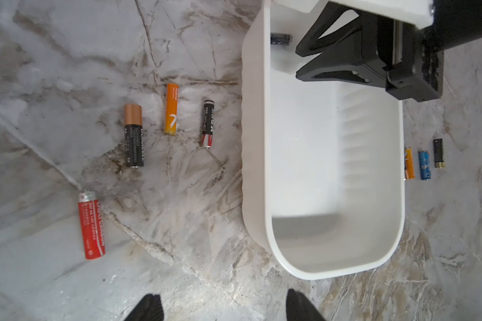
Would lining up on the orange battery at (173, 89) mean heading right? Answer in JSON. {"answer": false}
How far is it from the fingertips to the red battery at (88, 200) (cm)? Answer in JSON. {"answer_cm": 13.4}
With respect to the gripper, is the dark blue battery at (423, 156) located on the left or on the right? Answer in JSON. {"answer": "right"}
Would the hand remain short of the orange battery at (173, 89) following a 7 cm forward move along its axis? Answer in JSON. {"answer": true}
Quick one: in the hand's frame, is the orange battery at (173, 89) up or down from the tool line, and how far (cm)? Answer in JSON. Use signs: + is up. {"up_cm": 6.1}
